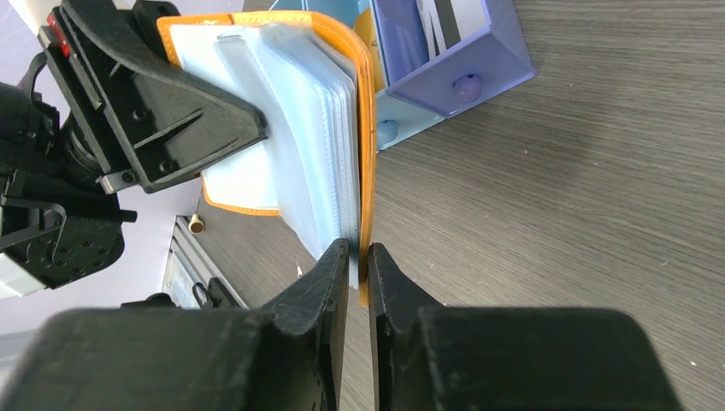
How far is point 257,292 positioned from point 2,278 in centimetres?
26.6

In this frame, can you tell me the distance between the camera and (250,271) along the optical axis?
1.678ft

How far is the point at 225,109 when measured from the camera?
0.167m

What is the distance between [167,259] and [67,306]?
0.177 meters

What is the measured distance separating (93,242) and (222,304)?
0.290 meters

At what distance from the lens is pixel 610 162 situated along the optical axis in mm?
220

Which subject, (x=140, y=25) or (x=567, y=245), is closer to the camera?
(x=140, y=25)

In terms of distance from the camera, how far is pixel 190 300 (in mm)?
644

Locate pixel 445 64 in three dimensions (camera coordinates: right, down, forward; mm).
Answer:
(49, -86, 224)

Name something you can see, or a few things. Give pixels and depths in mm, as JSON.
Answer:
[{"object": "pale leaf", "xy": [294, 120], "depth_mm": 143}, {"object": "orange cover", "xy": [366, 145], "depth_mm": 133}]

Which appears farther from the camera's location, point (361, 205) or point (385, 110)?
point (385, 110)

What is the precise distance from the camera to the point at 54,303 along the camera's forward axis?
64.2cm

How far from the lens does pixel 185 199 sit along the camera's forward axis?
2.294ft

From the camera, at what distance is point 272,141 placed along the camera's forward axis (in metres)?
0.171

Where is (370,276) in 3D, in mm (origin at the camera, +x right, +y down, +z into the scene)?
(2, 23, 121)

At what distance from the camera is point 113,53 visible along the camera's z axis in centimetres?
17.2

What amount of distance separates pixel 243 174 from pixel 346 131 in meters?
0.089

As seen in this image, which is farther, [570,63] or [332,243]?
[570,63]
